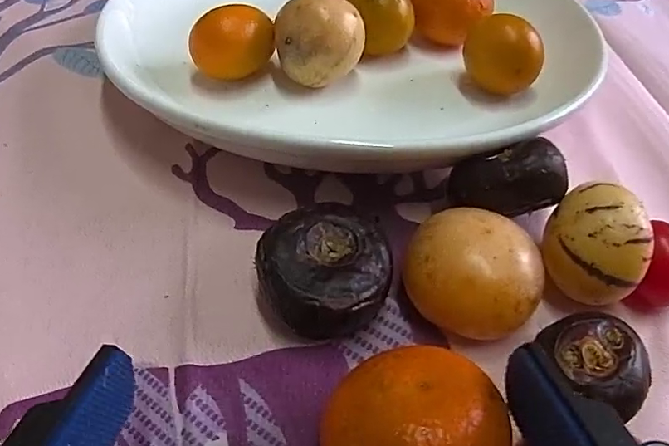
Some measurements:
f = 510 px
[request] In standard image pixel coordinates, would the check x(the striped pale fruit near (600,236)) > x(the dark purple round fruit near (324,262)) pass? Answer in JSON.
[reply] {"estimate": "yes"}
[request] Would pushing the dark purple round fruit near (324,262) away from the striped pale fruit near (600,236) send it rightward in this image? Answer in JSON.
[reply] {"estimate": "no"}
